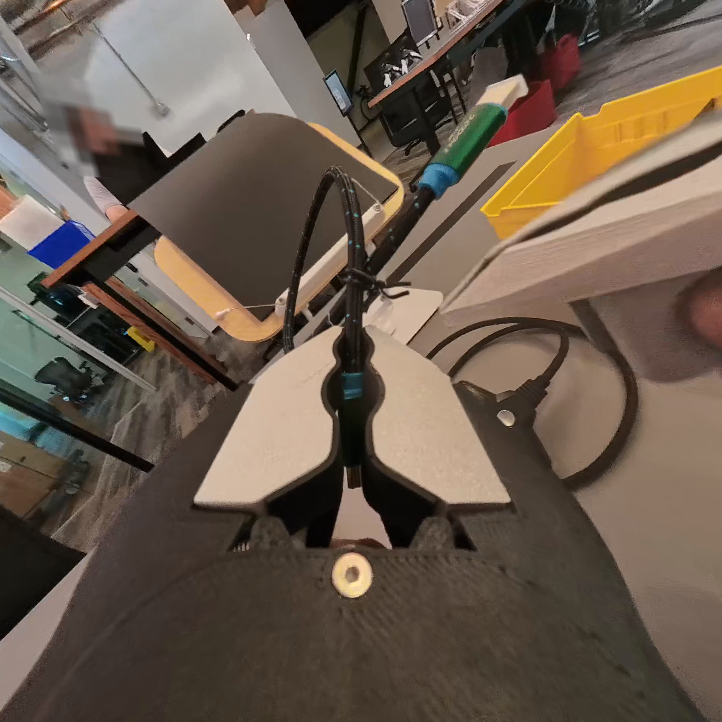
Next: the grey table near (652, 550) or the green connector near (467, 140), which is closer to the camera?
The green connector.
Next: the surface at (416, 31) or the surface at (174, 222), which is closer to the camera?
The surface at (174, 222).
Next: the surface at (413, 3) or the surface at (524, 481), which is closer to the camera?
The surface at (524, 481).
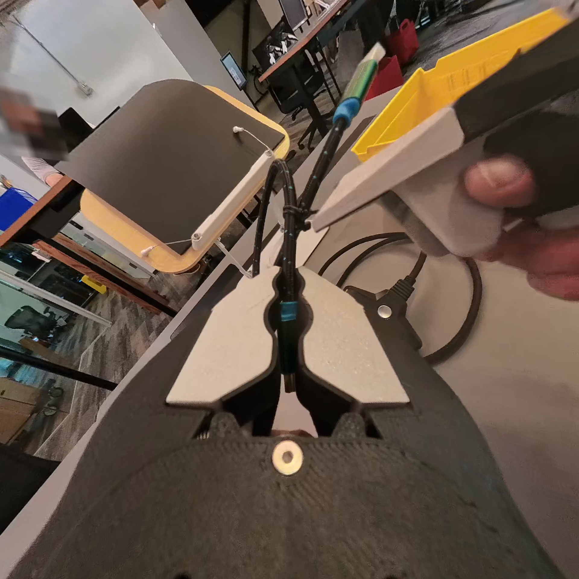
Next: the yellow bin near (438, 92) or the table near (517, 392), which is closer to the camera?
The table.
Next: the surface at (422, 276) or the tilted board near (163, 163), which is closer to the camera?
The surface at (422, 276).
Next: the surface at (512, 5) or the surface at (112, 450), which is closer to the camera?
The surface at (112, 450).
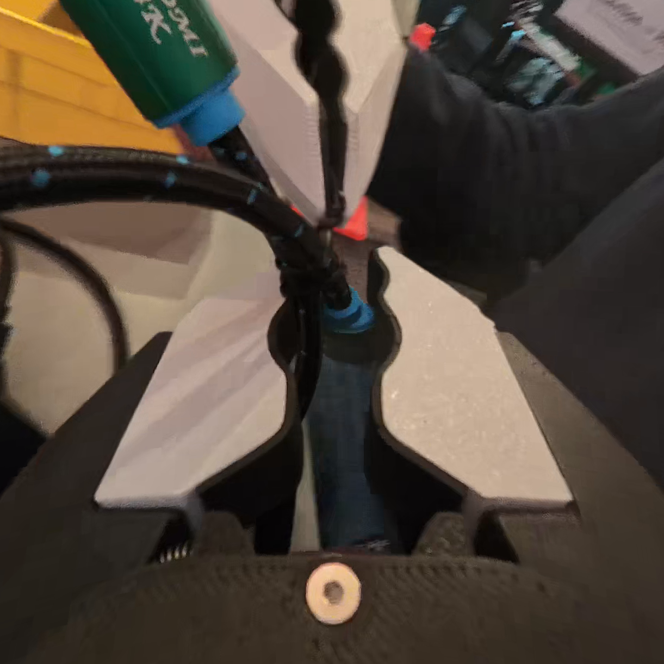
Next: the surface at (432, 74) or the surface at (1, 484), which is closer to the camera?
The surface at (1, 484).
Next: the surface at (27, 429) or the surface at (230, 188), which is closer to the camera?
The surface at (230, 188).
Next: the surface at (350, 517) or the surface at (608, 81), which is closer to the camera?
The surface at (350, 517).
